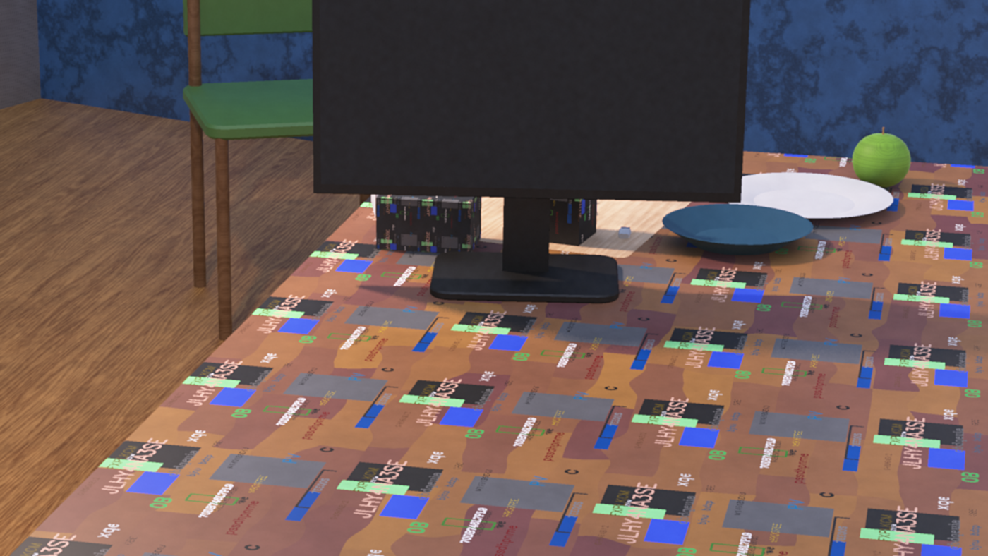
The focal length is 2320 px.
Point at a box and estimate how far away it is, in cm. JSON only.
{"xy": [428, 223], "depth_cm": 284.8}
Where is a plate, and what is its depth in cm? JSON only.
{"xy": [814, 195], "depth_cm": 313.4}
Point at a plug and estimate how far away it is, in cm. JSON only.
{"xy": [624, 233], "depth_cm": 292.7}
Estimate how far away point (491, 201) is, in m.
3.09
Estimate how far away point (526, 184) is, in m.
2.71
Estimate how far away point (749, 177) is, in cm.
318.0
